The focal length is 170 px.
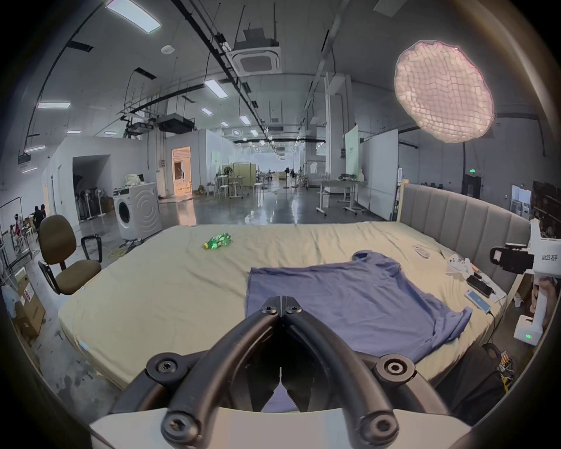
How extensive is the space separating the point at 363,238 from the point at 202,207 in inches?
180.40

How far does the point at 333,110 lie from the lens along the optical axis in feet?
17.272

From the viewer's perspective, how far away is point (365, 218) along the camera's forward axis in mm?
3164

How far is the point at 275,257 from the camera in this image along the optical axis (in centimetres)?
75.8

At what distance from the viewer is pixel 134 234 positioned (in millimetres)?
1881

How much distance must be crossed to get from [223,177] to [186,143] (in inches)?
105.10

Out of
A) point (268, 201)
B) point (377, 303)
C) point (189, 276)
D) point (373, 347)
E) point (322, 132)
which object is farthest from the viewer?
point (322, 132)

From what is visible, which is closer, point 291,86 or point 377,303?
point 377,303

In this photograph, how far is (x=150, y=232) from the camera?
215.8 cm

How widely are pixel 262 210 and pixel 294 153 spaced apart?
4757 mm

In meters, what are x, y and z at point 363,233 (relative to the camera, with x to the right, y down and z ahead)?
(0.553, 0.053, 1.031)

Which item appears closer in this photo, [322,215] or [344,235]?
[344,235]

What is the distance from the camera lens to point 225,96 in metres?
4.000

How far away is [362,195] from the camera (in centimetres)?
403.9

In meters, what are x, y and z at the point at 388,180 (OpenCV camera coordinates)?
(2.087, -0.875, 2.727)

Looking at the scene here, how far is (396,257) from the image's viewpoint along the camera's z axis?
2.282ft

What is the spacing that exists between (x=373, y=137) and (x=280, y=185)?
488.1 cm
